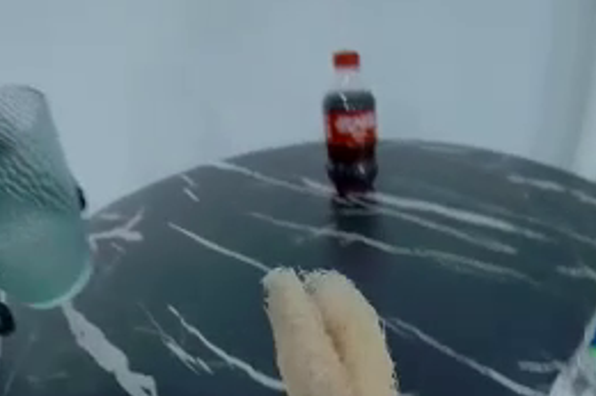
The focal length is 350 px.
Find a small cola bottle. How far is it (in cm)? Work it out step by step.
Location: (347, 127)
Opposite edges: (345, 50), (355, 194)
Apparent size = √((355 − 345)² + (194 − 50)²) = 144 px
Actual size ≈ 16.1 cm
Distance = focal length × actual size / apparent size = 350 × 16.1 / 144 = 39.1 cm
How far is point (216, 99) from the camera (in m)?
0.680
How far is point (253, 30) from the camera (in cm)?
61.7
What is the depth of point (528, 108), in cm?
77.7
